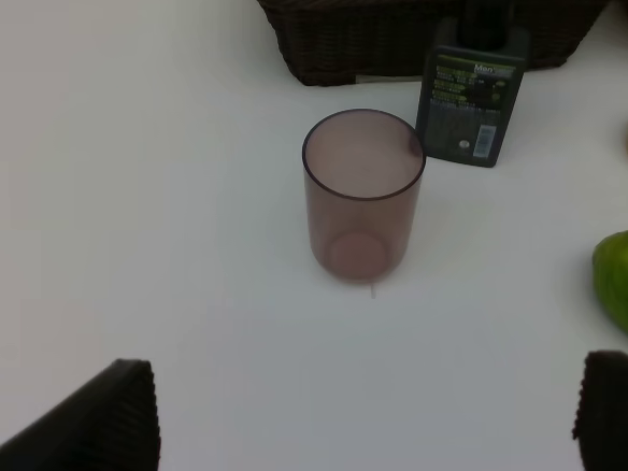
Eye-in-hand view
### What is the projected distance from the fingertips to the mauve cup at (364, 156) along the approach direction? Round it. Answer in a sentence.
The forward distance from the fingertips along the approach axis to the mauve cup at (364, 156) is 27 cm.

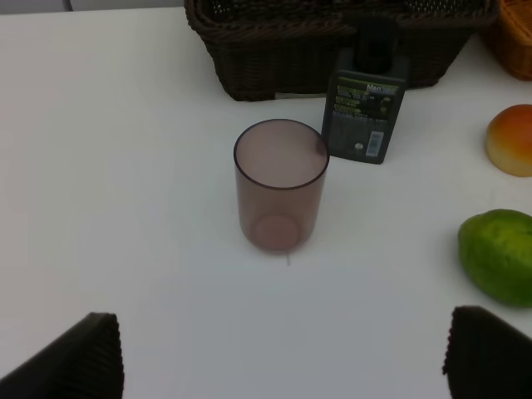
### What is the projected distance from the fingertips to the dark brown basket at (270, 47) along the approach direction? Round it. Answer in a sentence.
The forward distance from the fingertips along the approach axis to the dark brown basket at (270, 47) is 38 cm.

